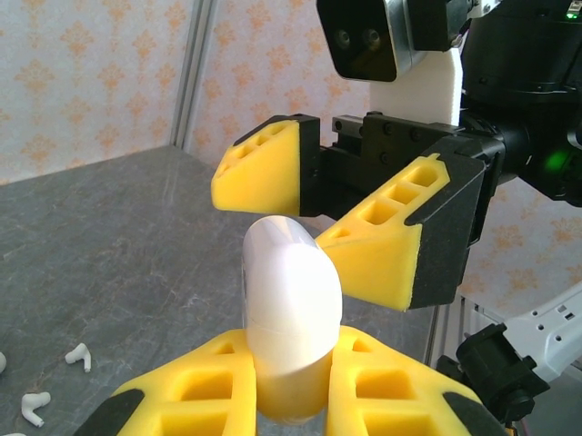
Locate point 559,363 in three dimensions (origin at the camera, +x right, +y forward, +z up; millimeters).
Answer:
(293, 381, -156)

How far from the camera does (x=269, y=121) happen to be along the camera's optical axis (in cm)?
20.8

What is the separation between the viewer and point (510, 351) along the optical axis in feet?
1.324

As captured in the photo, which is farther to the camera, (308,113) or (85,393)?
(308,113)

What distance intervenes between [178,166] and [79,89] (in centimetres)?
24.4

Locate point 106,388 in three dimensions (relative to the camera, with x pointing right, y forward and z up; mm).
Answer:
(-189, 372, -178)

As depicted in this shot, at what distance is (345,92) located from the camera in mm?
714

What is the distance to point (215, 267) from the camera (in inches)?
22.75

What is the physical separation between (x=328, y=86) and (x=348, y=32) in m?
0.602

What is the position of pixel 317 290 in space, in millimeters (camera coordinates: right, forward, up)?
(6, 74, -15)

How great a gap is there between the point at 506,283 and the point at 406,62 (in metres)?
0.696

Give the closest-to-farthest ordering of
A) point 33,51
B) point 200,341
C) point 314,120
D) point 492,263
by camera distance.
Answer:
1. point 314,120
2. point 200,341
3. point 33,51
4. point 492,263

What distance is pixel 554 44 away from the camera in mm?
181

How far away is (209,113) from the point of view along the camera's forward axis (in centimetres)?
87.5

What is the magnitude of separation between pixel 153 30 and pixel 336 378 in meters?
0.809

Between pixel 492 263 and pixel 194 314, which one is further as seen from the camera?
pixel 492 263

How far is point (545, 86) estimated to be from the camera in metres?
0.193

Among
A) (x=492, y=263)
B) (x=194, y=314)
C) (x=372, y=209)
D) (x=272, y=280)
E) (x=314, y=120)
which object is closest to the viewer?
(x=272, y=280)

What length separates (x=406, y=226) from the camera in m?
0.113

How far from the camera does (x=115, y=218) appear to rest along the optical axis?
59.5 cm

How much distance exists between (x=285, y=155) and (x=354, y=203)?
49 millimetres

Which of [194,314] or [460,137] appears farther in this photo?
[194,314]

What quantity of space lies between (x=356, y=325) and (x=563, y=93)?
0.449 metres
